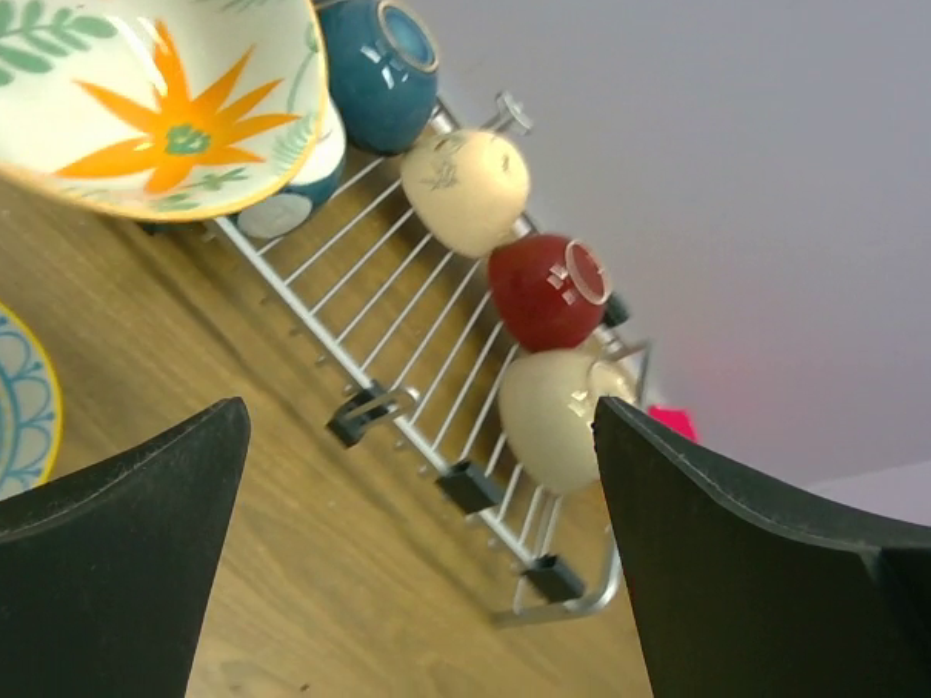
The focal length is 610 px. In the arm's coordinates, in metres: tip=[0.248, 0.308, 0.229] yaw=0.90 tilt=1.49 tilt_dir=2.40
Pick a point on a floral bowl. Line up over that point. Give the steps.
Floral bowl: at (136, 89)
Going straight down, the gripper lands at: (123, 567)
Gap right in the image: about -0.081 m, ignoring height (the point only appears right of the landing spot because of the viewpoint)
Gap up in the image: about 0.099 m
Image right, in the arm's axes = (cos(yaw), sin(yaw)) = (cos(0.90), sin(0.90)) = (0.622, 0.783)
Image up, in the arm's axes = (-sin(yaw), cos(yaw)) = (-0.783, 0.622)
Move = gap right * image right + gap up * image up = -0.081 * (0.622, 0.783) + 0.099 * (-0.783, 0.622) = (-0.128, -0.002) m
New position = tip + move = (0.248, 0.308) + (-0.128, -0.002) = (0.120, 0.306) m
Length of the move = sqrt((-0.128)^2 + (-0.002)^2) = 0.128 m
Lined up before the move (within 0.02 m)? 0.128 >= 0.02, so no
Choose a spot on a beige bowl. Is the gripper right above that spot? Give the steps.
Beige bowl: at (463, 179)
Going straight down, the gripper lands at: (123, 567)
Gap right in the image: about 0.144 m
Gap up in the image: about 0.294 m
Image right, in the arm's axes = (cos(yaw), sin(yaw)) = (cos(0.90), sin(0.90)) = (0.622, 0.783)
Image up, in the arm's axes = (-sin(yaw), cos(yaw)) = (-0.783, 0.622)
Move = gap right * image right + gap up * image up = 0.144 * (0.622, 0.783) + 0.294 * (-0.783, 0.622) = (-0.141, 0.296) m
New position = tip + move = (0.248, 0.308) + (-0.141, 0.296) = (0.107, 0.604) m
Length of the move = sqrt((-0.141)^2 + 0.296^2) = 0.328 m
Lined up (within 0.02 m)? 0.328 >= 0.02, so no
